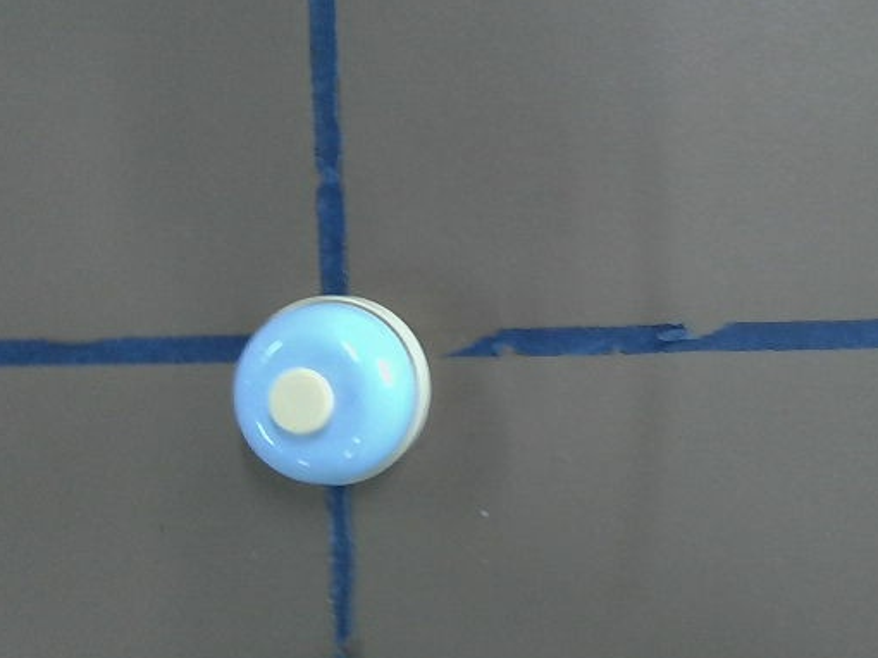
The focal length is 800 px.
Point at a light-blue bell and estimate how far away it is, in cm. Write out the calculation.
Position in the image: (331, 383)
Edges: (234, 391), (429, 391)
Size in the image = 429 - 234 = 195 px
True size ≈ 6.3 cm
Distance = focal length · true size / size in the image = 800 · 6.3 / 195 = 25.8 cm
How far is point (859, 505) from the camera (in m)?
0.273
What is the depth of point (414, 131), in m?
0.285
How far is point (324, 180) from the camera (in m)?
0.287
